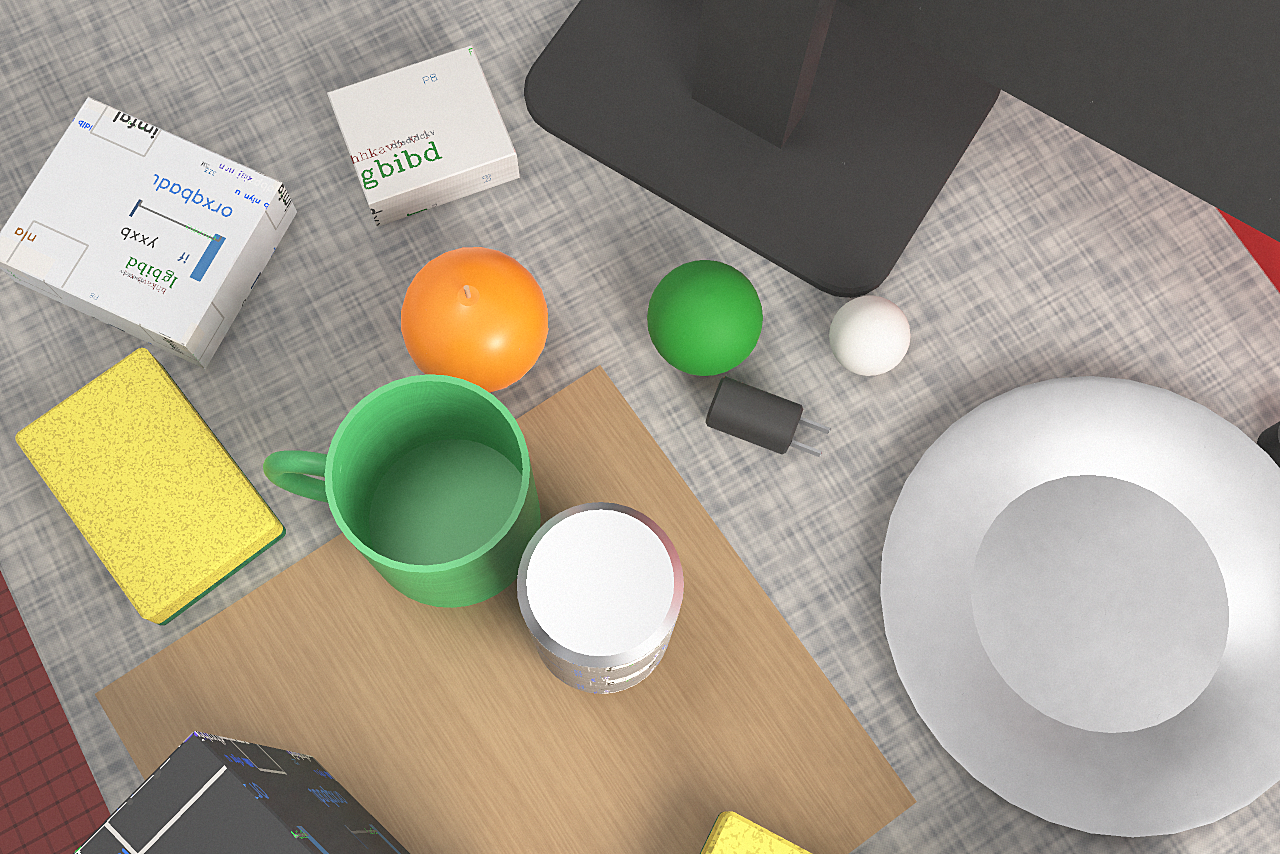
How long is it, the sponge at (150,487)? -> Roughly 117 mm
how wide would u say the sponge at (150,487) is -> Roughly 74 mm
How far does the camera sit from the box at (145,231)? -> Roughly 664 mm
